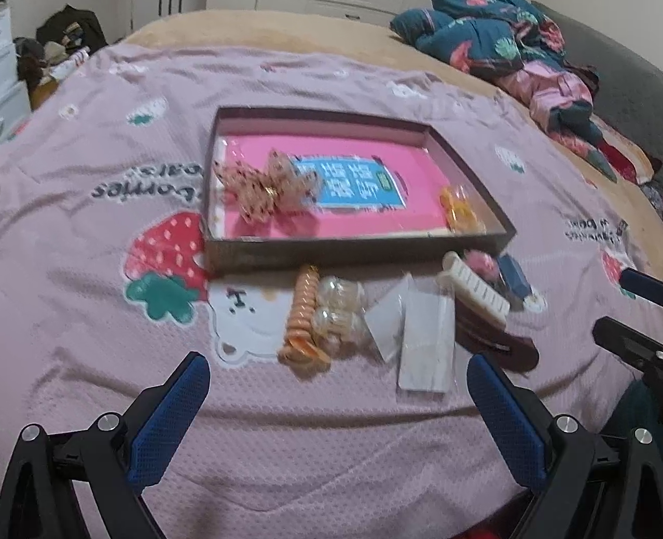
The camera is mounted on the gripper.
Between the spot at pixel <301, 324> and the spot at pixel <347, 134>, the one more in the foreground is the spot at pixel <301, 324>.
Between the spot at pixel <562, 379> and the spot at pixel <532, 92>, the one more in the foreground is the spot at pixel <562, 379>.
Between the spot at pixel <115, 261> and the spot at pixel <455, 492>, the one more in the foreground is the spot at pixel <455, 492>.
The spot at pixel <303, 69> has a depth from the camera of 547 mm.
